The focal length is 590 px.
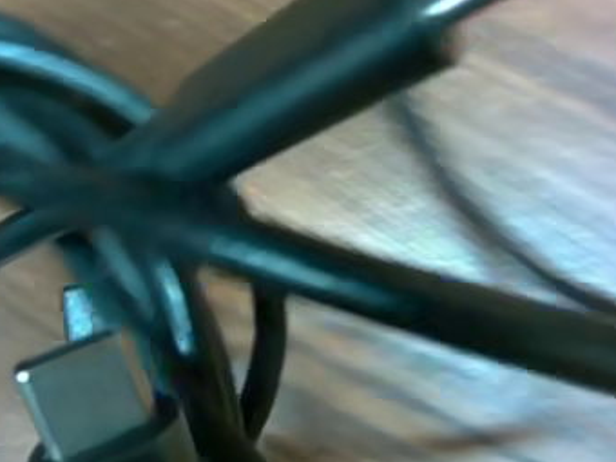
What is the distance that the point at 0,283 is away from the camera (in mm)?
184

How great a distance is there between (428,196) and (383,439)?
68mm

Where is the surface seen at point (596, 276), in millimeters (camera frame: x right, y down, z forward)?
(73, 12, 165)

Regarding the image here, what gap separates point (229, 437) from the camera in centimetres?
7.9

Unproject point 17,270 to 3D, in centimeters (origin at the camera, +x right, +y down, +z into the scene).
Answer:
(-9.8, 1.3, 18.5)

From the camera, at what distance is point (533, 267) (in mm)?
167

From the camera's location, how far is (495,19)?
0.612 ft

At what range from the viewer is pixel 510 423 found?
158 mm

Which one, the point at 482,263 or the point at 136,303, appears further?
the point at 482,263

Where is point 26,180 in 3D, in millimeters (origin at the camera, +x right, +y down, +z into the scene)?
(-38, -7, 74)

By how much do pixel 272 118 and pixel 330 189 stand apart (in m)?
0.117

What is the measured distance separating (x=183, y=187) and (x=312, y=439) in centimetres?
11.2

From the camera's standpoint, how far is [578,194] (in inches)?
6.71

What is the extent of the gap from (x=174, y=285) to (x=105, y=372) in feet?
0.093

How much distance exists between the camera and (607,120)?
175 mm

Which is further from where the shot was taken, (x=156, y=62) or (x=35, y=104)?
(x=156, y=62)

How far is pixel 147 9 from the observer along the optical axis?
205 mm

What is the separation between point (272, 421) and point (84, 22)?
15.5 centimetres

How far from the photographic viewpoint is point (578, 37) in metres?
0.182

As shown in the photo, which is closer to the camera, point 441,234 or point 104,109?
point 104,109

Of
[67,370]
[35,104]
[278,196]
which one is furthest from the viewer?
[278,196]

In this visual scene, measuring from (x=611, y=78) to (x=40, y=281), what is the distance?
179mm

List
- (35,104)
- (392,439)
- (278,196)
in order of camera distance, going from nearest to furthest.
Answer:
(35,104), (392,439), (278,196)
